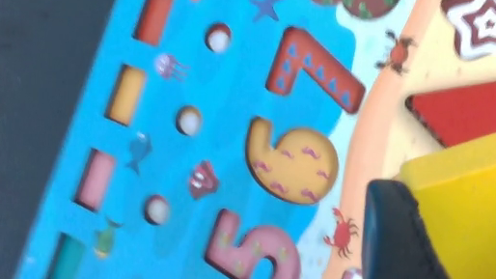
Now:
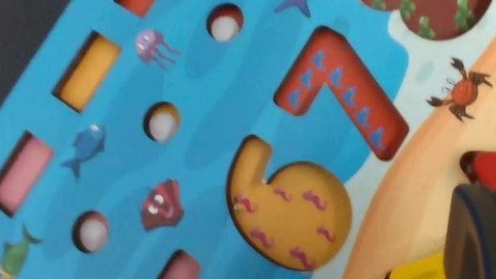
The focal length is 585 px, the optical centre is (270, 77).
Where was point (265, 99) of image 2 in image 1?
[260, 88]
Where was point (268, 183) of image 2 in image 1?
[275, 149]
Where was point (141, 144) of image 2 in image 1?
[177, 139]
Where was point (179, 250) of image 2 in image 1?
[222, 209]
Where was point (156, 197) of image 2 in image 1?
[197, 175]
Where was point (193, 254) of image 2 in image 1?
[232, 209]
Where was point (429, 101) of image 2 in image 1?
[376, 65]
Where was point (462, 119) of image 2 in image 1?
[401, 73]
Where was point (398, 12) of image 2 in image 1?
[341, 3]
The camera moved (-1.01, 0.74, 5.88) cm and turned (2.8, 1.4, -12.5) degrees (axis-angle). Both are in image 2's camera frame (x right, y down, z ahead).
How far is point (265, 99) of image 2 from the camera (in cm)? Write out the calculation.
Match in image 1: (260, 88)
Lens distortion: small
With the camera's turn undone = (260, 88) rotated by (-2.8, -1.4, 12.5) degrees = (241, 112)
Disparity in x = 241 - 265 = -24 px
Pixels from centre = 241 - 270 = -29 px
Depth = (focal length * move right - pixels from centre * move ahead) / disparity = (585 * (-1.01) - (-29) * 5.88) / (-24) = (-590.85 - (-170.52)) / (-24) = -420.33 / (-24) = 17.5 cm
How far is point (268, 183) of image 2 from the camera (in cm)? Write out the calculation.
Match in image 1: (275, 149)
Lens distortion: small
With the camera's turn undone = (275, 149) rotated by (-2.8, -1.4, 12.5) degrees = (242, 176)
Disparity in x = 242 - 268 = -26 px
Pixels from centre = 242 - 270 = -28 px
Depth = (focal length * move right - pixels from centre * move ahead) / disparity = (585 * (-1.01) - (-28) * 5.88) / (-26) = (-590.85 - (-164.64)) / (-26) = -426.21 / (-26) = 16.4 cm
